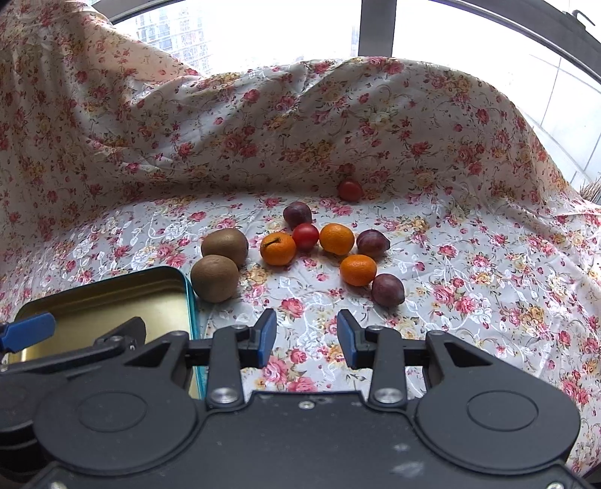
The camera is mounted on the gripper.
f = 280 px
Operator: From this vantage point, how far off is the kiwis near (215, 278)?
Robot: 11 inches
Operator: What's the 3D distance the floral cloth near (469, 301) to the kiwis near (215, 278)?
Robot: 12 inches
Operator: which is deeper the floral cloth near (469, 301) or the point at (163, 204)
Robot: the point at (163, 204)
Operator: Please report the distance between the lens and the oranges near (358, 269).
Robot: 12 inches
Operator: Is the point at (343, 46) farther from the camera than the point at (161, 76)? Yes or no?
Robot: yes
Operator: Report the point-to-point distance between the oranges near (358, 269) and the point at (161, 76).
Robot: 19 inches
